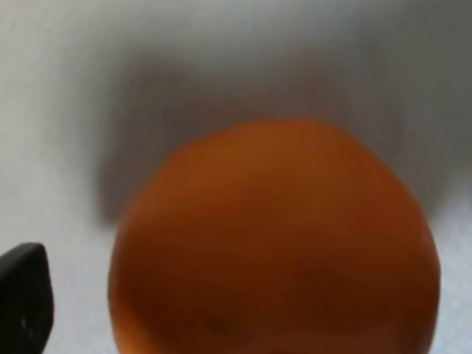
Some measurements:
Measure the gap from the fingertips to the fruit. (in cm) Answer: 2.7 cm
